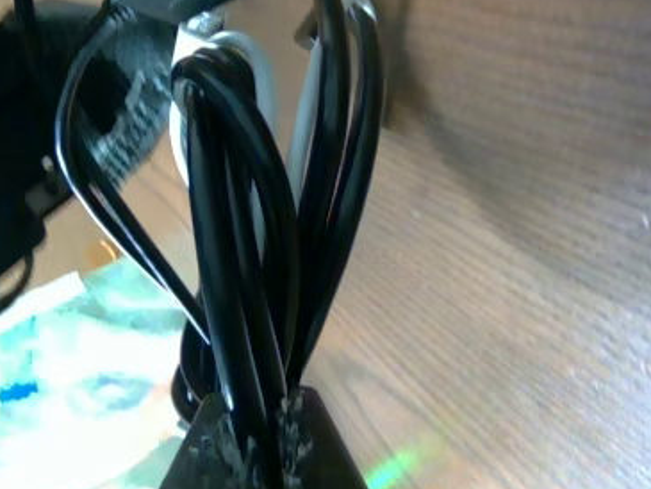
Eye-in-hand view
range to the surface at 475,430 = 21.0 centimetres
range to the surface at 268,266 = 10.8 centimetres
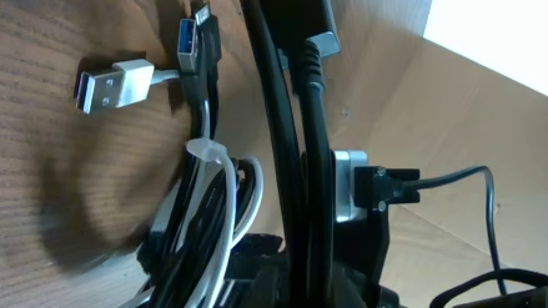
range to the surface at 387,11 = 45.9 centimetres
range to the surface at 464,202 = 99.3 centimetres
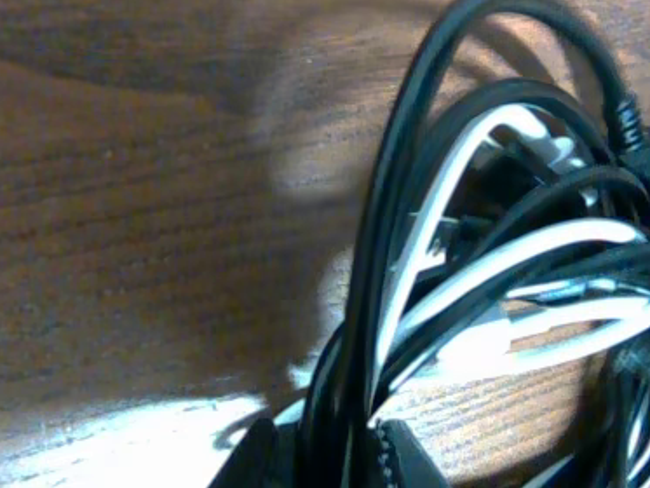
range to the surface at 602,476 = 14.2 centimetres
range to the surface at 122,319 = 9.4 centimetres
